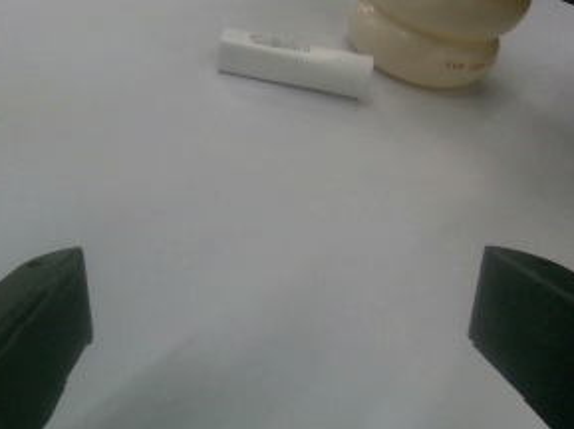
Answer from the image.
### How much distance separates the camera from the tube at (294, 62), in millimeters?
245 mm

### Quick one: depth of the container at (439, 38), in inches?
10.2 in

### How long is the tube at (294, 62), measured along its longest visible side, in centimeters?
8.8 cm

